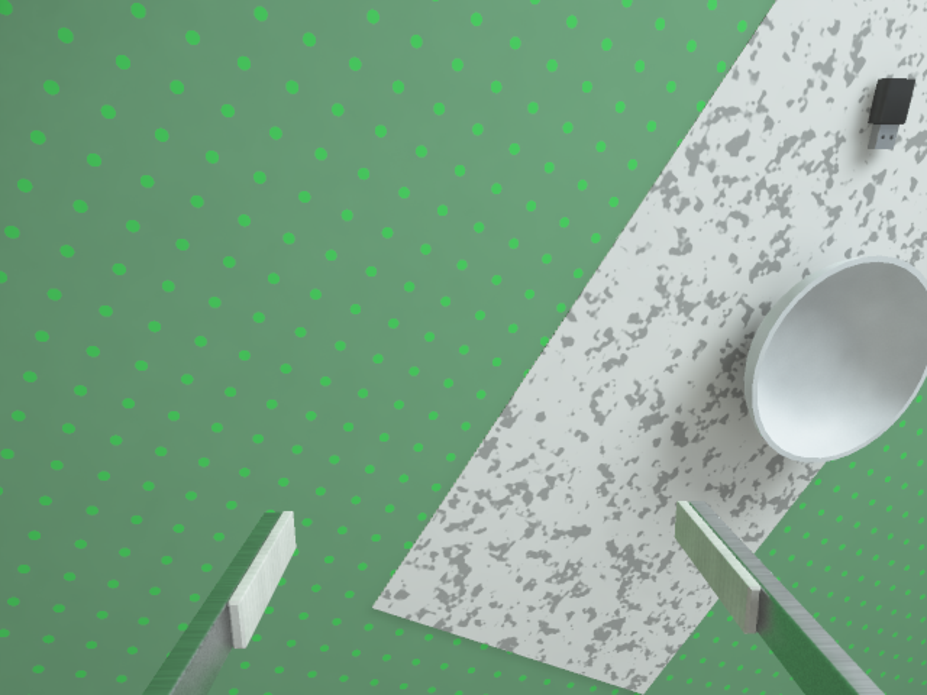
- lateral correction for the bowl @ (839, 358): right
- lateral correction for the USB stick @ (890, 110): right
- lateral correction for the point at (225, 469): left
- lateral correction for the point at (606, 310): right
- lateral correction for the point at (55, 73): left
- tool tip to the USB stick @ (890, 110) along axis (centimeters): 16
